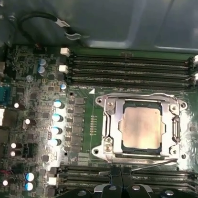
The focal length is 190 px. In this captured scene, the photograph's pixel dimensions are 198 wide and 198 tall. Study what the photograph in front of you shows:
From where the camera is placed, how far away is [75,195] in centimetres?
10.3

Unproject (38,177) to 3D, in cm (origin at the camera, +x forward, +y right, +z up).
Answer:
(19.9, -6.3, -8.2)

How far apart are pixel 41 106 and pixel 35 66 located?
48mm

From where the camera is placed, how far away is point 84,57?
0.718ft

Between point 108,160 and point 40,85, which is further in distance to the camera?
point 40,85

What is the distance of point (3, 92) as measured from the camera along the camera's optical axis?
0.698 feet

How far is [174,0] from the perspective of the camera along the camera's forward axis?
0.471 feet

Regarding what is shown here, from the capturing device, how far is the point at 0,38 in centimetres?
17.4

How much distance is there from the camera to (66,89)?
216mm

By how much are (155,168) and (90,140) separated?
74 mm

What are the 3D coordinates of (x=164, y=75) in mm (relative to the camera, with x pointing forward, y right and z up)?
(214, 75, 27)

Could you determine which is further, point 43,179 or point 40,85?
point 40,85

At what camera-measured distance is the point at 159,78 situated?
8.33 inches

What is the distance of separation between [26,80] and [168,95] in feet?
0.530

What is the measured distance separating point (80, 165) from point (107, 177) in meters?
0.030

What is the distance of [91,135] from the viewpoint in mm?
205

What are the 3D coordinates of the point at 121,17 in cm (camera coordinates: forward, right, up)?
(17.4, 2.1, 7.4)

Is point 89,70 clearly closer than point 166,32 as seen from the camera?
No

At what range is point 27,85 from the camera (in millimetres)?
220

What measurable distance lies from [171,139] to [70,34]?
6.14 inches

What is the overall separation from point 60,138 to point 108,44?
12.0cm
